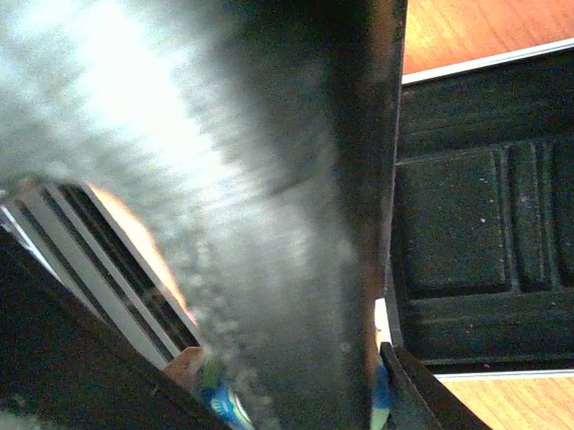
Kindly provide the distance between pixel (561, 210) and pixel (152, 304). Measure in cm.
Around 32.5 centimeters
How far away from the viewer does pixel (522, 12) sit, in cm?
Around 25.1 centimeters
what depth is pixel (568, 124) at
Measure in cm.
Around 24.6 centimeters
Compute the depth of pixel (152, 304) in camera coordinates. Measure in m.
Around 0.352 meters
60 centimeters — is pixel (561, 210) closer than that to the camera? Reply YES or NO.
YES
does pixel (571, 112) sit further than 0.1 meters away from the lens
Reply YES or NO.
YES
